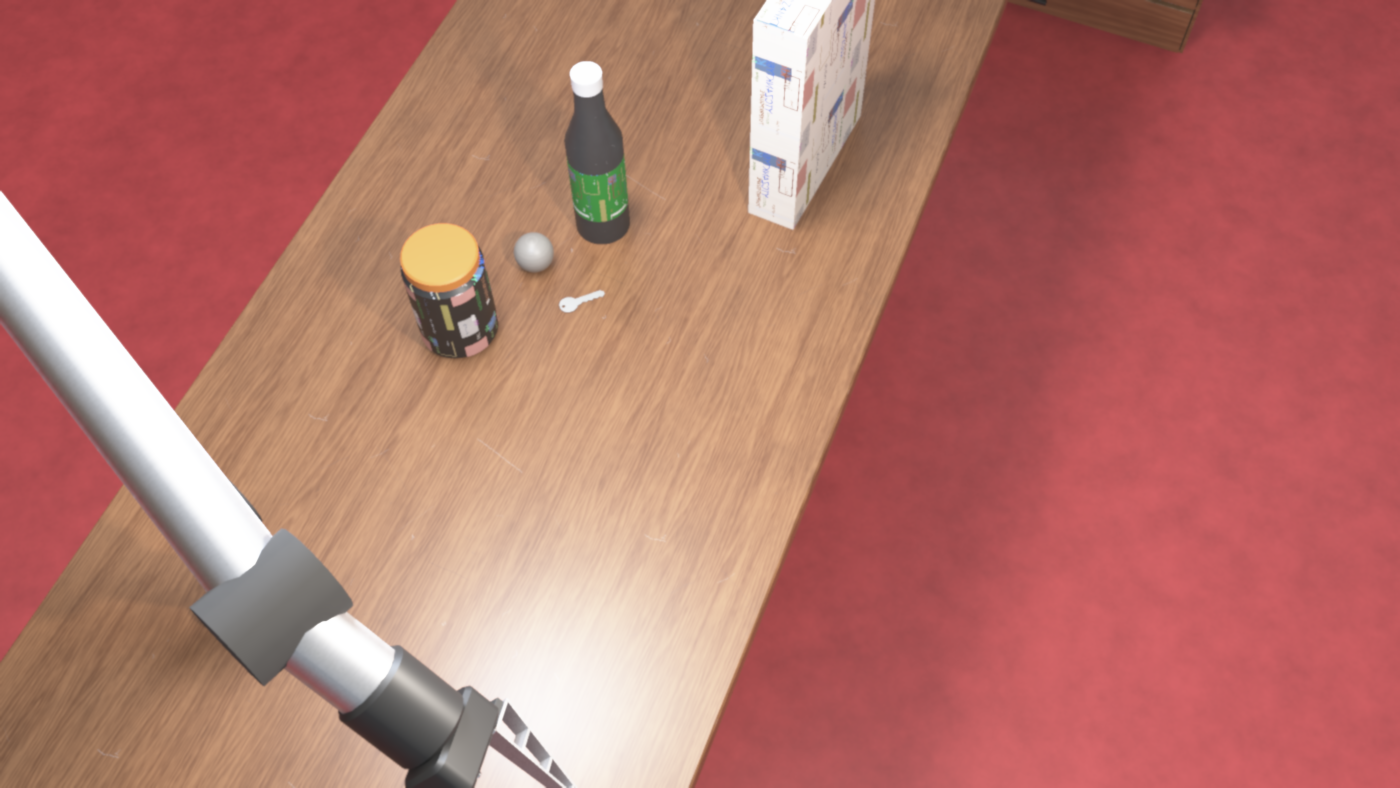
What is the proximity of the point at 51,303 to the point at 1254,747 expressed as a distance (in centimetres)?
180.3

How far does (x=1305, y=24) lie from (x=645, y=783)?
90.98 inches

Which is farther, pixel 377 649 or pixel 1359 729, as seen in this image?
pixel 1359 729

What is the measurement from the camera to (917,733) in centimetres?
204.8

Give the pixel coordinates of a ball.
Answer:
[533,252]

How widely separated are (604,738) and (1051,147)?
1.777 m

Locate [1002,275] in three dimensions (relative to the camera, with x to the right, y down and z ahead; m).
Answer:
(0.543, -0.213, 2.483)

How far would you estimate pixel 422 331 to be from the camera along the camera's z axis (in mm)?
1419

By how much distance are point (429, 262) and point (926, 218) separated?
1400 mm

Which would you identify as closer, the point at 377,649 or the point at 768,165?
the point at 377,649

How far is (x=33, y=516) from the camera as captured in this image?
2254 millimetres

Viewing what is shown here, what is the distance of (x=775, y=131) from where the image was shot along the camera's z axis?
140.8 cm

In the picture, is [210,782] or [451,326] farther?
[451,326]

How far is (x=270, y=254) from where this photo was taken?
99.53 inches

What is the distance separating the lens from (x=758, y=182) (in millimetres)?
1488

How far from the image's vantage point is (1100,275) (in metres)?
2.480

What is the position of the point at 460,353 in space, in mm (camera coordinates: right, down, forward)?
(-247, -42, 1429)

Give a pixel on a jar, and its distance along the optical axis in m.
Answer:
(449,290), 1.343 m

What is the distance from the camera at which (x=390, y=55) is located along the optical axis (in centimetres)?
278.7
